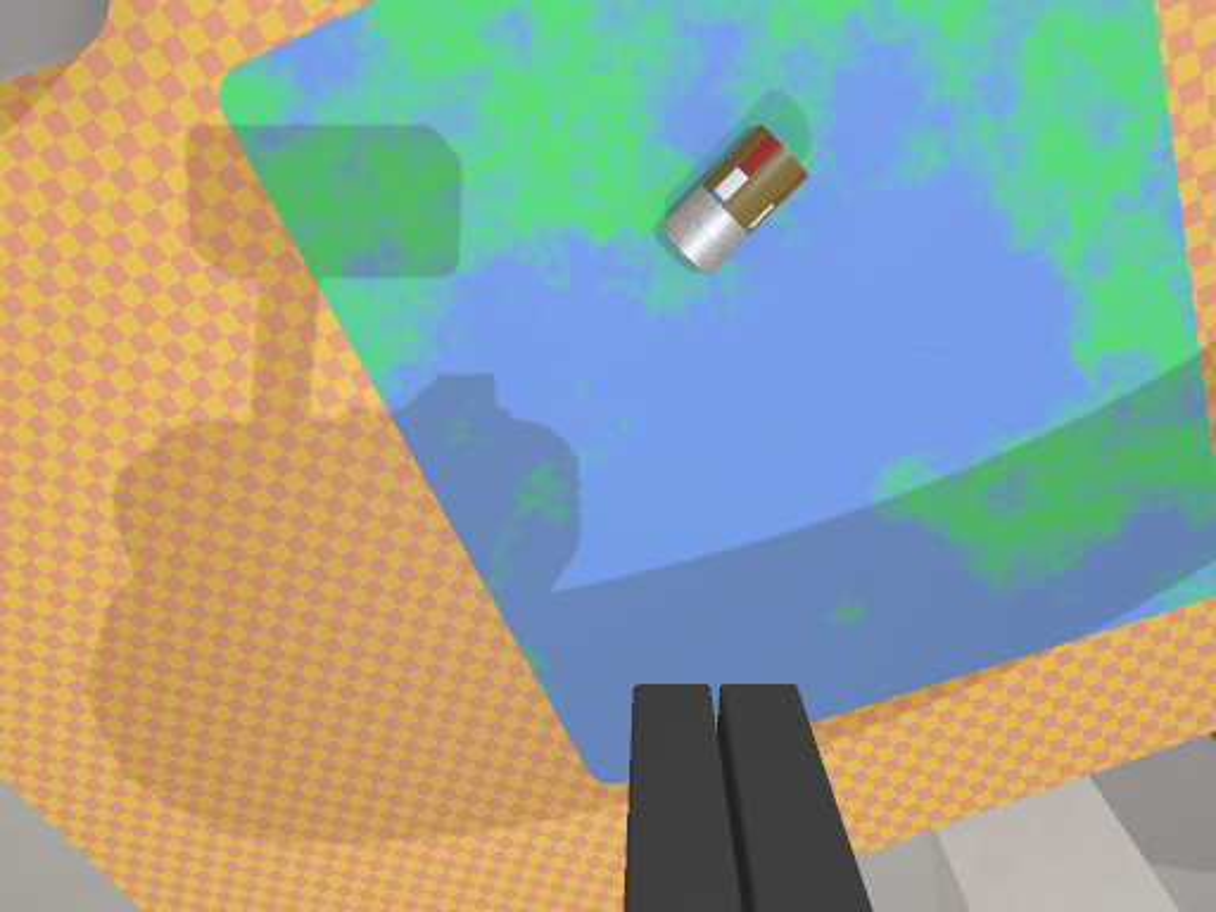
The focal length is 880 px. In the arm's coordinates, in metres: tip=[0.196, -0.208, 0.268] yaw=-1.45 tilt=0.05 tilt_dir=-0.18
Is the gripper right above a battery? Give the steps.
Battery: pixel (735, 200)
Where the gripper would land: (630, 230)
Error right in the picture ≈ 0.036 m
Error up in the picture ≈ 0.015 m
Picture right, in the arm's axes = (cos(yaw), sin(yaw)) = (cos(-1.45), sin(-1.45)) = (0.121, -0.993)
Picture up, in the arm's axes = (-sin(yaw), cos(yaw)) = (0.993, 0.121)
Move = error right × picture right + error up × picture up = 0.036 × (0.121, -0.993) + 0.015 × (0.993, 0.121) = (0.019, -0.034) m
Goal = tip + move = (0.196, -0.208) + (0.019, -0.034) = (0.215, -0.242) m
Length of the move = √(0.019² + (-0.034)²) = 0.039 m
Lined up (within 0.02 m)? 0.039 ≥ 0.02, so no
